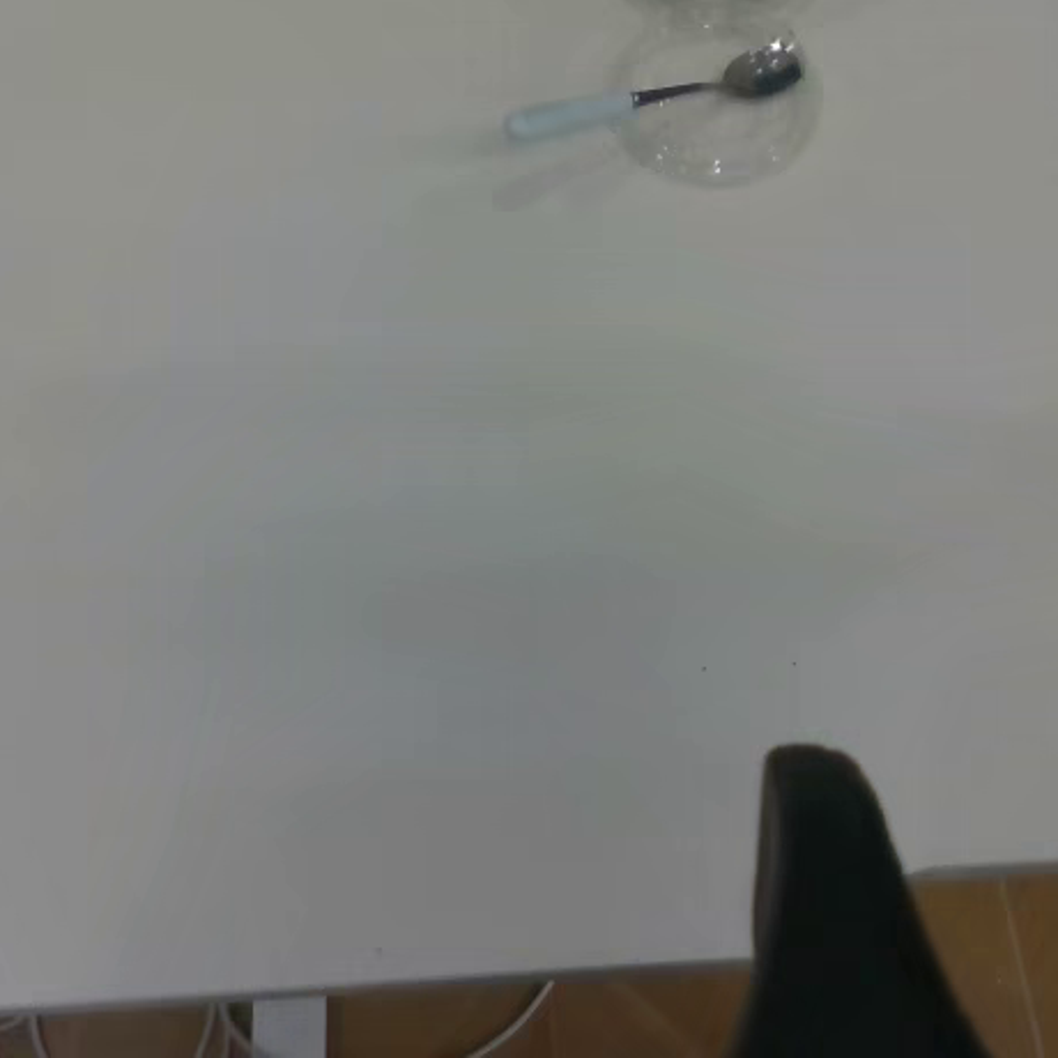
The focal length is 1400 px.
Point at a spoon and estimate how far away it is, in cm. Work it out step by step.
Position in the image: (767, 70)
Endpoints: (517, 138), (798, 60)
Size in the image = sqrt((798 - 517)^2 + (138 - 60)^2) = 292 px
Actual size ≈ 12.5 cm
Depth = focal length * actual size / size in the image = 1400 * 12.5 / 292 = 59.9 cm
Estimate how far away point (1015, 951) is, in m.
1.24
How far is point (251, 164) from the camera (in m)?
0.58
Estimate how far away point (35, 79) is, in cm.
60.0
